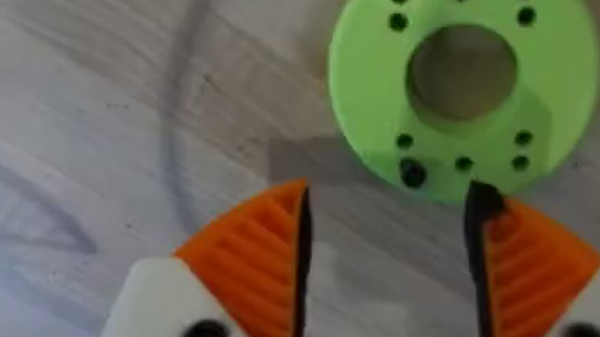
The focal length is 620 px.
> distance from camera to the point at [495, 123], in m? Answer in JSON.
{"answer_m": 0.203}
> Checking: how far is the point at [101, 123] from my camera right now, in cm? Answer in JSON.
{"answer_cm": 24.9}
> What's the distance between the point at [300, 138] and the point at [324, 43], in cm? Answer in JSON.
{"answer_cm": 3.7}
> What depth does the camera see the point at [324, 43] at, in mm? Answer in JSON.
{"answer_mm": 221}
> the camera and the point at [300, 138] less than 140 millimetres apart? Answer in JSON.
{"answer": false}
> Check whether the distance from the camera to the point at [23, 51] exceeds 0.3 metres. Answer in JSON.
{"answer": false}
